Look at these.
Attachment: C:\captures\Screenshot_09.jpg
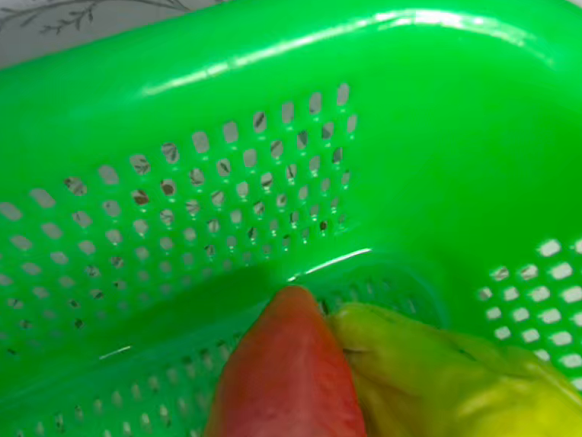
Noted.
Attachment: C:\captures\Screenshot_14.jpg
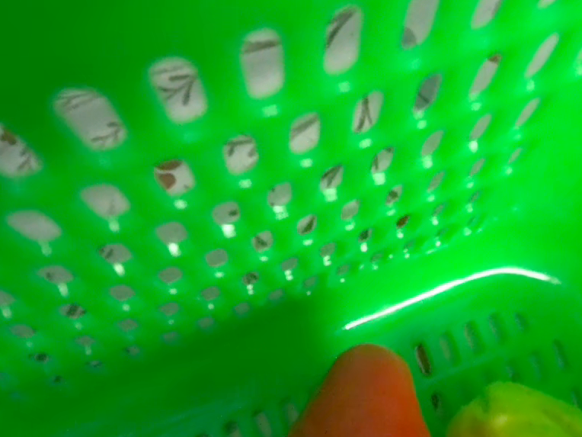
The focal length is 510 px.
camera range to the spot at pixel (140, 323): 0.09 m
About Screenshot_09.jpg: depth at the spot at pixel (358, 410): 0.14 m
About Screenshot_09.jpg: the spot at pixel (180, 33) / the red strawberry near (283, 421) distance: 0.09 m
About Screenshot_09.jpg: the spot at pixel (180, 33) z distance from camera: 0.12 m
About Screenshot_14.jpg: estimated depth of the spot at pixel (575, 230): 0.11 m
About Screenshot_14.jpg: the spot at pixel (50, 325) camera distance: 0.08 m
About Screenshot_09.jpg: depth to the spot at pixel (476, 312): 0.18 m
